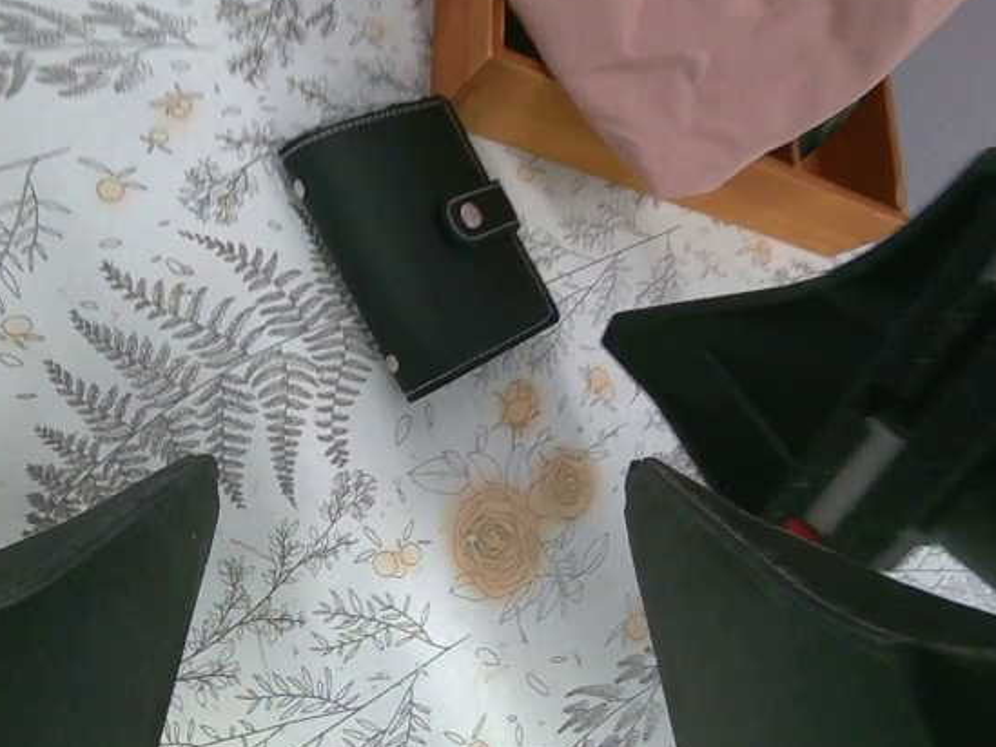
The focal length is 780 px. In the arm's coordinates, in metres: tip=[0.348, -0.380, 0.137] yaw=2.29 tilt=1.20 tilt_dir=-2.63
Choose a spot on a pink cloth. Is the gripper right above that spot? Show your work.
Pink cloth: pixel (715, 33)
Spot straight below the gripper: (238, 519)
Gap right in the image ≈ 0.134 m
Gap up in the image ≈ 0.173 m
Image right, in the arm's axes = (cos(yaw), sin(yaw)) = (cos(2.29), sin(2.29)) = (-0.659, 0.752)
Image up, in the arm's axes = (-sin(yaw), cos(yaw)) = (-0.752, -0.659)
Move = gap right * image right + gap up * image up = 0.134 * (-0.659, 0.752) + 0.173 * (-0.752, -0.659) = (-0.218, -0.013) m
Goal = tip + move = (0.348, -0.380) + (-0.218, -0.013) = (0.130, -0.393) m
Length of the move = sqrt((-0.218)^2 + (-0.013)^2) = 0.218 m
Lined up (within 0.02 m)? 0.218 >= 0.02, so no
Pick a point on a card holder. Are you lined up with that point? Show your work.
Card holder: pixel (400, 200)
Spot straight below the gripper: (238, 519)
Gap right in the image ≈ 0.047 m
Gap up in the image ≈ 0.119 m
Image right, in the arm's axes = (cos(yaw), sin(yaw)) = (cos(2.29), sin(2.29)) = (-0.659, 0.752)
Image up, in the arm's axes = (-sin(yaw), cos(yaw)) = (-0.752, -0.659)
Move = gap right * image right + gap up * image up = 0.047 * (-0.659, 0.752) + 0.119 * (-0.752, -0.659) = (-0.120, -0.043) m
Goal = tip + move = (0.348, -0.380) + (-0.120, -0.043) = (0.228, -0.423) m
Length of the move = sqrt((-0.120)^2 + (-0.043)^2) = 0.127 m
Lined up (within 0.02 m)? 0.127 >= 0.02, so no
